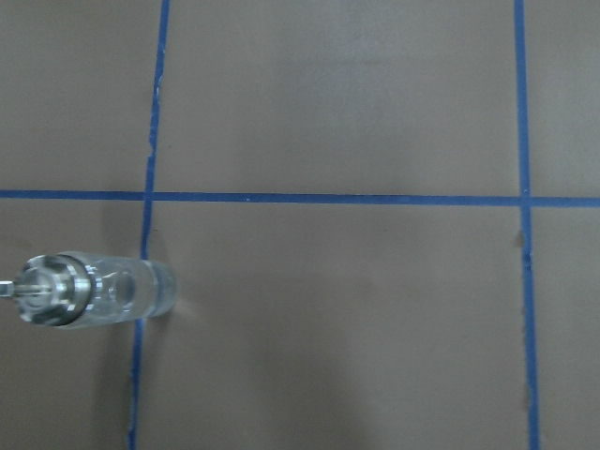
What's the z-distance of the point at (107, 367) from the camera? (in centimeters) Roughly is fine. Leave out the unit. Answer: 47
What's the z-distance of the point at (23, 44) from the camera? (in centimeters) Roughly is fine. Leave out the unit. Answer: 53
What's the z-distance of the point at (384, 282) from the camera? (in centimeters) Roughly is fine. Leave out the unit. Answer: 45
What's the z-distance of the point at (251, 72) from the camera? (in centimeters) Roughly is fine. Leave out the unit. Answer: 49
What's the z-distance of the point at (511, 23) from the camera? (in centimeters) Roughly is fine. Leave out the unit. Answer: 47
